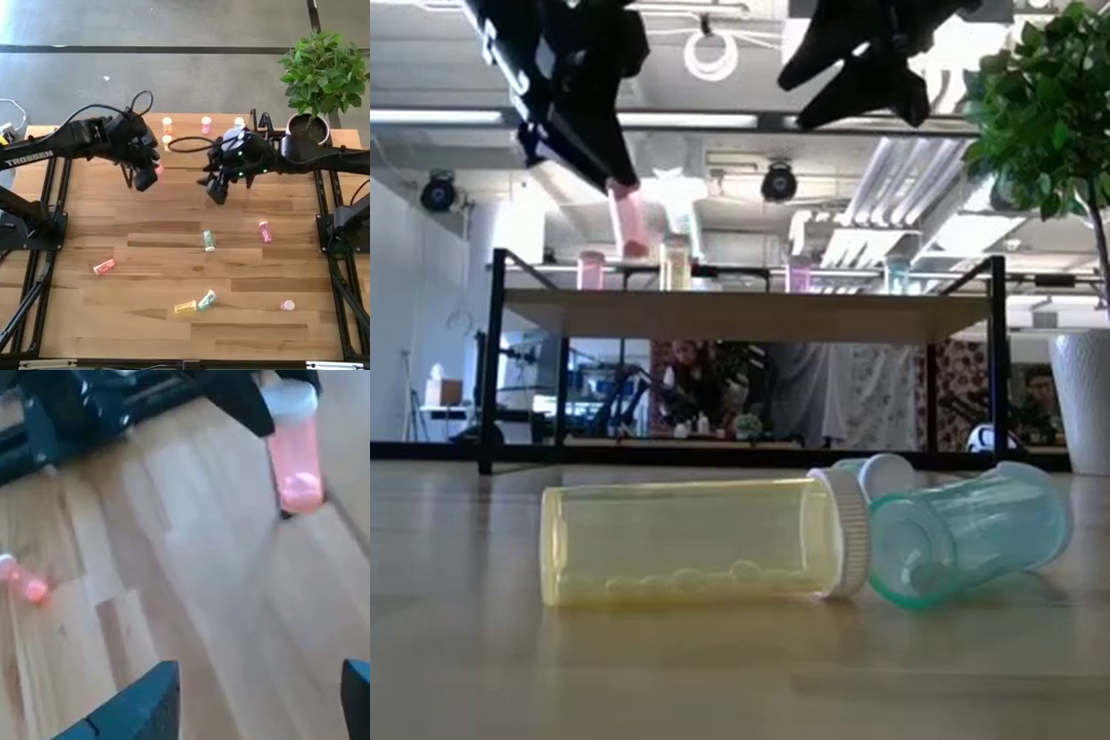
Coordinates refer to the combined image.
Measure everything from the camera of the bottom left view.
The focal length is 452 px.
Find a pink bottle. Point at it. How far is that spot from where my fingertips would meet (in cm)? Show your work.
Where the fingertips would meet: at (269, 679), depth ~ 10.9 cm
Pink bottle: at (295, 445), depth ~ 22.0 cm
Forward = object depth - fingertip depth = 22.0 - 10.9 = 11.1 cm
Right of the fingertips ~ 2.3 cm
Down from the fingertips ~ -9.5 cm
Straight-line distance = sqrt(forward**2 + right**2 + down**2) = sqrt(11.1**2 + 2.3**2 + (-9.5)**2) = 14.8 cm
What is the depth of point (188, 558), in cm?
44.7
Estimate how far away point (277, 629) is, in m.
0.395
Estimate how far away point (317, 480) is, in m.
0.236
